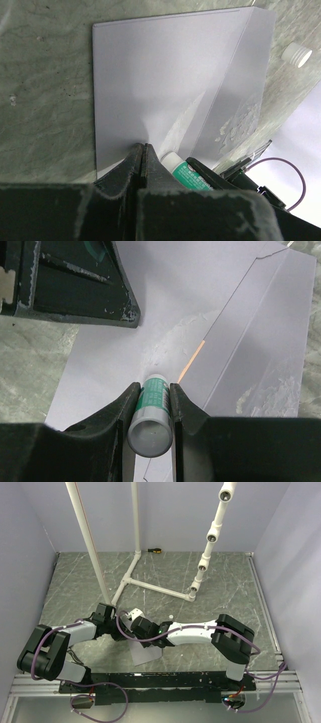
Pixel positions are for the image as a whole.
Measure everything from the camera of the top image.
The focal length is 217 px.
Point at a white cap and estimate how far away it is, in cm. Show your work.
Pixel: (297, 53)
Edge pixels: (285, 49), (307, 60)
Size in pixels = sqrt((307 - 285)^2 + (60 - 49)^2) = 25 px
Physical size ≈ 2.6 cm
Depth = focal length * physical size / size in pixels = 217 * 2.6 / 25 = 22.6 cm
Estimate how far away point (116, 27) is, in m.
0.08
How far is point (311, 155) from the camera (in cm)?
66.5
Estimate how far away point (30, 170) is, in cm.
10.1
